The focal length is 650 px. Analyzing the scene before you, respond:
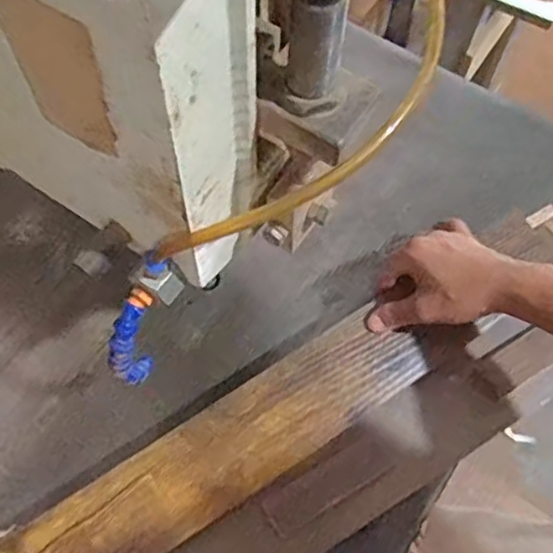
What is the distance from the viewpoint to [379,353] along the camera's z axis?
0.584m

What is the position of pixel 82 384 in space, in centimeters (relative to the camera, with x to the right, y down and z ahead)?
(-18.4, 10.2, 60.7)

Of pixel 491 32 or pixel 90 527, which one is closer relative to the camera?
pixel 90 527

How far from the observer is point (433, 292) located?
1.783 ft

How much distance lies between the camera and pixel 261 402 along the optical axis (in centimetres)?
55.9

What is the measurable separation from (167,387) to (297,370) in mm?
127

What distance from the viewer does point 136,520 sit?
0.519 meters

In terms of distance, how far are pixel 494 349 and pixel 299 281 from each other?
0.651 feet

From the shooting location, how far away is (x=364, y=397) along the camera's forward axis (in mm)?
574

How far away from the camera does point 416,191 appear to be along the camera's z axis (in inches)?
28.82

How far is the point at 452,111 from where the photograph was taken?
763 mm

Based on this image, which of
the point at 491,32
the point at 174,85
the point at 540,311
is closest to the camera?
the point at 174,85

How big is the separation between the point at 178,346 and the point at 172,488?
0.468 feet

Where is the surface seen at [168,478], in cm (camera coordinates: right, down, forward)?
(-8.9, 16.6, 52.9)

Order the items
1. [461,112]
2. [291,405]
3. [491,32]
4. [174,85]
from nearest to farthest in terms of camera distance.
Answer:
[174,85], [291,405], [461,112], [491,32]

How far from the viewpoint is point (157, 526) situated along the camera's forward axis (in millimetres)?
520

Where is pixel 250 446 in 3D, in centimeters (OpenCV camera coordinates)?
(-2.3, 14.2, 54.4)

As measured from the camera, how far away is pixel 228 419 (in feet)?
1.797

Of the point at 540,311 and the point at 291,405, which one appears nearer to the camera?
the point at 540,311

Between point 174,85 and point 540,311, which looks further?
point 540,311

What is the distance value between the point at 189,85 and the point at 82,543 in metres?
0.391

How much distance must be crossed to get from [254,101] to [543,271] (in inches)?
11.34

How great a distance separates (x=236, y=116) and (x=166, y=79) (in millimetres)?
77
